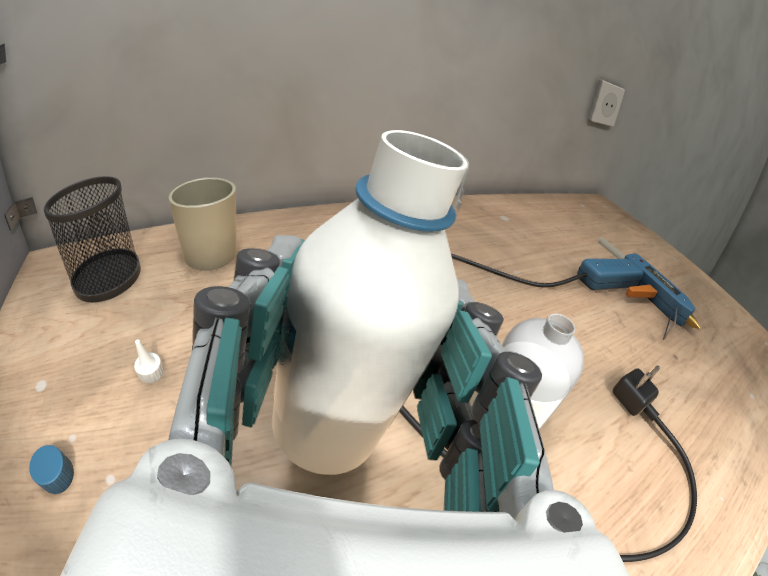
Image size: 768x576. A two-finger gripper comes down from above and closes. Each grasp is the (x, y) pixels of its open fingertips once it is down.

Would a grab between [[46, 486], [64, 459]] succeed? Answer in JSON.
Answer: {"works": false, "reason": "too_narrow"}

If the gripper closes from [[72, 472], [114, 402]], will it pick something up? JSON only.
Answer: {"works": false, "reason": "finger_hits_object"}

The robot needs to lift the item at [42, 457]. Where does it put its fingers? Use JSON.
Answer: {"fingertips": [[36, 500], [74, 445]]}

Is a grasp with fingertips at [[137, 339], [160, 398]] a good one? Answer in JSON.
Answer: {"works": true}

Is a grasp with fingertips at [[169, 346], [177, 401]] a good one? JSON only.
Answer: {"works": false, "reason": "misses"}

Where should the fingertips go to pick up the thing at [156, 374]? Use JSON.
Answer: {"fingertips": [[130, 356], [164, 379]]}

